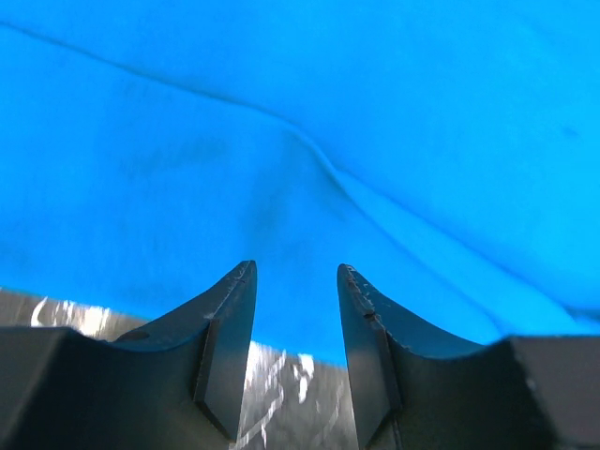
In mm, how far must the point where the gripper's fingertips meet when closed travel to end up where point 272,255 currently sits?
47

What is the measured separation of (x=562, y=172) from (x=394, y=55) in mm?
129

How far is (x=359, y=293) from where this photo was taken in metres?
0.110

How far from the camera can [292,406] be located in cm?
20.5

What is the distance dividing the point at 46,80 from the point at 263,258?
129 mm

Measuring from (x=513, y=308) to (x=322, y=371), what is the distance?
4.64 inches

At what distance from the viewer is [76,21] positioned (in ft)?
0.536

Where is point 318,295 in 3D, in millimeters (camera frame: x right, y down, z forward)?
(9, 37, 201)

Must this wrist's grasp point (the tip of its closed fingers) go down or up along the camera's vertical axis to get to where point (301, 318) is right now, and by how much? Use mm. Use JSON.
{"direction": "down", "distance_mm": 30}

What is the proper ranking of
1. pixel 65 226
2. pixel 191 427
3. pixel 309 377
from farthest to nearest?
pixel 309 377
pixel 65 226
pixel 191 427

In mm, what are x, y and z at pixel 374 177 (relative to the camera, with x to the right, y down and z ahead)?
(40, -28, 200)

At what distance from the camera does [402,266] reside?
0.685 feet

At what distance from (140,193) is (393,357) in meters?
0.151

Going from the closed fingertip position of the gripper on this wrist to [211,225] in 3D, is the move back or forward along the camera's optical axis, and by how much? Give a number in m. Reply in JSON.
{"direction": "forward", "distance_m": 0.036}

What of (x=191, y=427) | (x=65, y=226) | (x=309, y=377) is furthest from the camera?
(x=309, y=377)

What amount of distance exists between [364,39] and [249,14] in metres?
0.060

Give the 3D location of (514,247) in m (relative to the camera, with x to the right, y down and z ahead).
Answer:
(0.130, 0.012, 0.221)

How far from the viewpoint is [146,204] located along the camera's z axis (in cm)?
17.8

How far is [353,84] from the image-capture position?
0.192 metres

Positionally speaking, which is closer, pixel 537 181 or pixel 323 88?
pixel 323 88

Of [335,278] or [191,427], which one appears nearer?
[191,427]

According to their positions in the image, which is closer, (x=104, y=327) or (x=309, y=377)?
(x=104, y=327)

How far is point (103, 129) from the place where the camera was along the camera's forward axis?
0.558ft

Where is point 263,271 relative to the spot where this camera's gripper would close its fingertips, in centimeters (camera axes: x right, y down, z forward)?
(-1.8, 0.3, 4.4)

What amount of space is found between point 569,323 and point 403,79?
17.4cm

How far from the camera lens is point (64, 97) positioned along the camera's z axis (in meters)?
0.165

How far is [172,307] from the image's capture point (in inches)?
7.32
